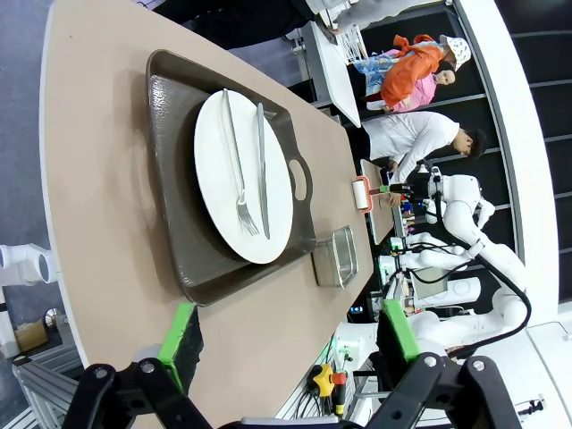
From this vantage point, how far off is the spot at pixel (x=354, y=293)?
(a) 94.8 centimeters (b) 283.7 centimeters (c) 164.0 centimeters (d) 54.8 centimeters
a
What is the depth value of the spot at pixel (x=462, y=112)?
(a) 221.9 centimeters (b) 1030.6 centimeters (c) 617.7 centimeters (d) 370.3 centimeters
d
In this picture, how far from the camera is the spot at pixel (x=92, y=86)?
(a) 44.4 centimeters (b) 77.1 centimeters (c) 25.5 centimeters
c
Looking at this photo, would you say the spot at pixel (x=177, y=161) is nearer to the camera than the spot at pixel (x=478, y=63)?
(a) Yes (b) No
a
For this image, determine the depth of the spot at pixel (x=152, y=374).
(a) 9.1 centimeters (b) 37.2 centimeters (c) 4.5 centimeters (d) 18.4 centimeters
a
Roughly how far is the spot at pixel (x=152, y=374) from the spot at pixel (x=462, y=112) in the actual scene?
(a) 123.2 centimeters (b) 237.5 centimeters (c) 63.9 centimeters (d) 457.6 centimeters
d
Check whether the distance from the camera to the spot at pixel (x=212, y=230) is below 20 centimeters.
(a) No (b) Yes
a
